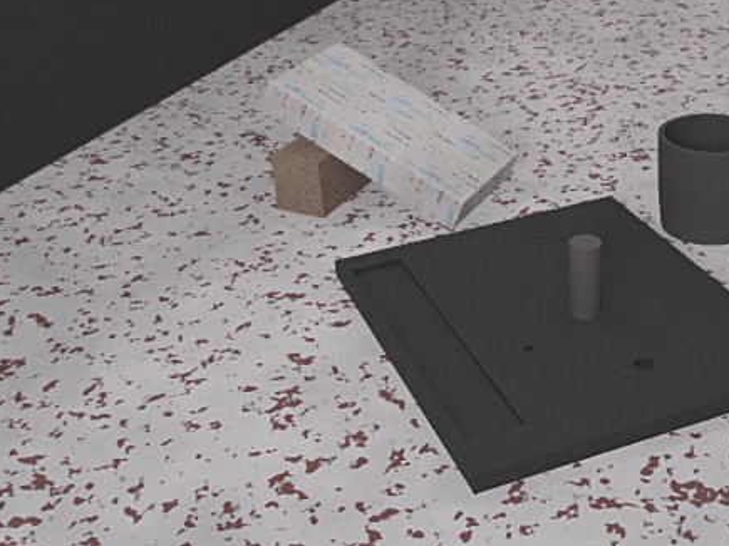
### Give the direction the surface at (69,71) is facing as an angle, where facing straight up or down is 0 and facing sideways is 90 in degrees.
90

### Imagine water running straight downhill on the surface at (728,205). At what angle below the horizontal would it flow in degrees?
87

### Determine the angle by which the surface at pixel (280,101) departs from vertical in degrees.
1

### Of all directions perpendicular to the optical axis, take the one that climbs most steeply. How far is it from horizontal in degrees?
60

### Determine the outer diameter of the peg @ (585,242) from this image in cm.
1.6

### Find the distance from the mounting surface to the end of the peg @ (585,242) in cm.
4.0

